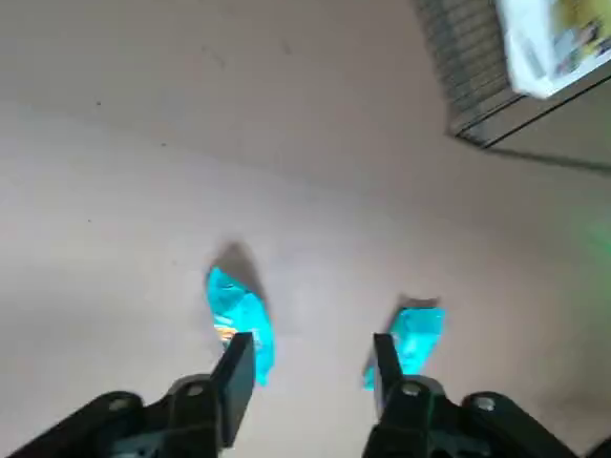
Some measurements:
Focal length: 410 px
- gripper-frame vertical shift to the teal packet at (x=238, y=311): down 63 millimeters
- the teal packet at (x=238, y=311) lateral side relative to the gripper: left
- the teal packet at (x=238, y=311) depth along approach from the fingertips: 205 millimeters
